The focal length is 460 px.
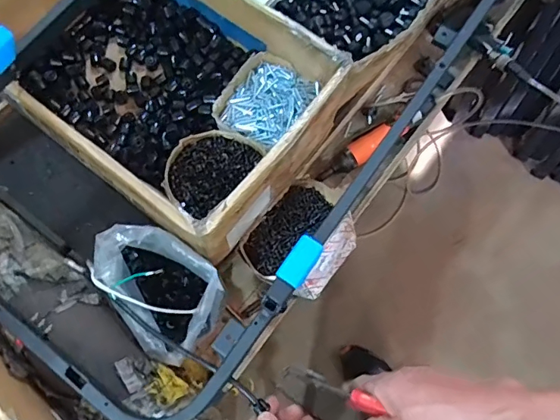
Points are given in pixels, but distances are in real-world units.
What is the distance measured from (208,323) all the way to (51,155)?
43.9cm

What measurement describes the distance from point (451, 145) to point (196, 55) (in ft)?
3.575

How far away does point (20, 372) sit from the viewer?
1.653 ft

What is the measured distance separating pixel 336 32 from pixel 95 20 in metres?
0.447

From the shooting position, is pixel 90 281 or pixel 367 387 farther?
pixel 90 281

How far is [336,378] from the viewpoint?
1365 millimetres

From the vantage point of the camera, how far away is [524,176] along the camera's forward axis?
5.355 ft

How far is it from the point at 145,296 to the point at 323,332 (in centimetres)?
84.9

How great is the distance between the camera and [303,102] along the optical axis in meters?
0.752

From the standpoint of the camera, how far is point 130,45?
2.794 ft

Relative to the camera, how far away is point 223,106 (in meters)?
0.753

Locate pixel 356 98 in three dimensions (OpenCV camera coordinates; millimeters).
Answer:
(139, -206, 863)

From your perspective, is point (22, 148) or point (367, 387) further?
point (22, 148)

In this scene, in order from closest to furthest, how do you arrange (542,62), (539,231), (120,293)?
1. (120,293)
2. (542,62)
3. (539,231)

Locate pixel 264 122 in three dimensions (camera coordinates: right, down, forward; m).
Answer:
(-0.026, -0.144, 0.759)

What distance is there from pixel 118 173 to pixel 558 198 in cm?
149.6

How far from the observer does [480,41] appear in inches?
36.42

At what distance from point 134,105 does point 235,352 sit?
52.0cm

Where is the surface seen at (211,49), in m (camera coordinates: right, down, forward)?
(-0.125, -0.289, 0.826)

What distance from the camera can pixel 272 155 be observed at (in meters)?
0.622

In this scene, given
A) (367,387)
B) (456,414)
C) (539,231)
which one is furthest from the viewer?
(539,231)

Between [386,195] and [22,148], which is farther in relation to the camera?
[386,195]

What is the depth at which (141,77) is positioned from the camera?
837mm
